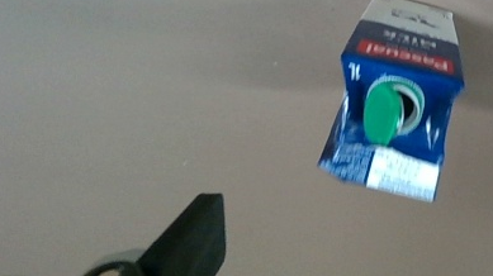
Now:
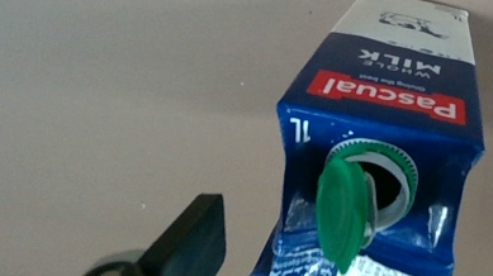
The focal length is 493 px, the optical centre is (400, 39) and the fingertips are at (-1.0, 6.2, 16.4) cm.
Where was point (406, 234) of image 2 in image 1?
[416, 137]
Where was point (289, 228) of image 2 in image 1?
[345, 129]
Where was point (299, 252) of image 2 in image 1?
[351, 145]
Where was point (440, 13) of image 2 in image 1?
[432, 12]
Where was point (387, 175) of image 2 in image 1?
[407, 98]
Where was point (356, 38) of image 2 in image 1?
[379, 24]
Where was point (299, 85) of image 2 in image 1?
[350, 47]
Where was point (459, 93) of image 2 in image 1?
[449, 57]
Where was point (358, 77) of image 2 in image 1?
[385, 45]
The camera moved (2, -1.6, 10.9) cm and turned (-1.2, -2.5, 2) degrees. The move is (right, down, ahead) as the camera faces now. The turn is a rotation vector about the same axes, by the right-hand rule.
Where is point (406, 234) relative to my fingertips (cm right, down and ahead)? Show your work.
Match in image 1: (416, 137)
Lens distortion: small
Without the rotation = (416, 137) rotated by (1.2, 2.5, -2) degrees = (441, 126)
Shift in y = 126 − 234 = -108 px
Pixels from centre = 126 − 39 = 87 px
Depth = (focal length × move down − pixels from centre × move ahead) / shift = (493 × (-1.6) − 87 × 10.9) / (-108) = (-788.8 − 948.3) / (-108) = -1737.1 / (-108) = 16.1 cm
Right of the camera = (x − centre x) × depth / focal length = (406 − 400) × 16.1 / 493 = 0.2 cm
Down from the camera = (y − centre y) × depth / focal length = (234 − 39) × 16.1 / 493 = 6.4 cm
Offset = (right, down, depth) − fingertips = (0.2, 6.4, 16.1) − (-1.0, 6.2, 16.4) = (1.2, 0.2, -0.3) cm
Between the fingers? yes
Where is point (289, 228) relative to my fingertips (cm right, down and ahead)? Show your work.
Match in image 1: (345, 129)
Lens distortion: small
Without the rotation = (345, 129) rotated by (1.2, 2.5, -2) degrees = (370, 120)
Shift in y = 120 − 228 = -108 px
Pixels from centre = 120 − 39 = 81 px
Depth = (focal length × move down − pixels from centre × move ahead) / shift = (493 × (-1.6) − 81 × 10.9) / (-108) = (-788.8 − 882.9) / (-108) = -1671.7 / (-108) = 15.5 cm
Right of the camera = (x − centre x) × depth / focal length = (289 − 400) × 15.5 / 493 = -3.5 cm
Down from the camera = (y − centre y) × depth / focal length = (228 − 39) × 15.5 / 493 = 5.9 cm
Offset = (right, down, depth) − fingertips = (-3.5, 5.9, 15.5) − (-1.0, 6.2, 16.4) = (-2.5, -0.3, -0.9) cm
Between the fingers? maybe
